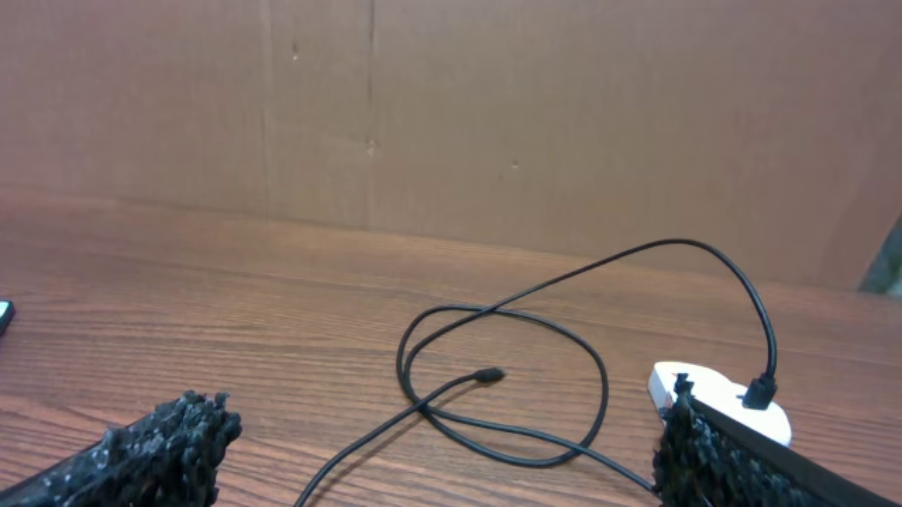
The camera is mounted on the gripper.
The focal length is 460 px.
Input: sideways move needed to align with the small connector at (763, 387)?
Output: 19.7 cm right, roughly.
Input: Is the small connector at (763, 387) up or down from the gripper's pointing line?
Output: Move down.
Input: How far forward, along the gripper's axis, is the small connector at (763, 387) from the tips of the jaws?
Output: Still 15.2 cm.
